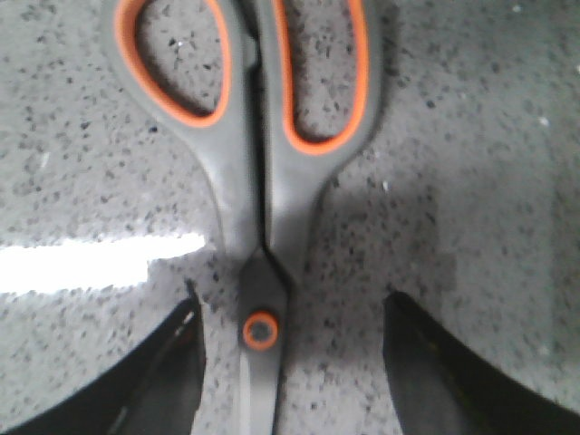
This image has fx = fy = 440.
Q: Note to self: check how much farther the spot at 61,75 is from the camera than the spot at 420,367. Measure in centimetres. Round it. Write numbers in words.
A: Five centimetres
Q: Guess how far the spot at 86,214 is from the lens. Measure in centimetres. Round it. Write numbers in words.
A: Fourteen centimetres
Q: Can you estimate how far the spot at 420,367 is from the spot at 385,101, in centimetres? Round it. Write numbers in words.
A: Eight centimetres
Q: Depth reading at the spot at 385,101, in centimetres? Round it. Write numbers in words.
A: Fourteen centimetres
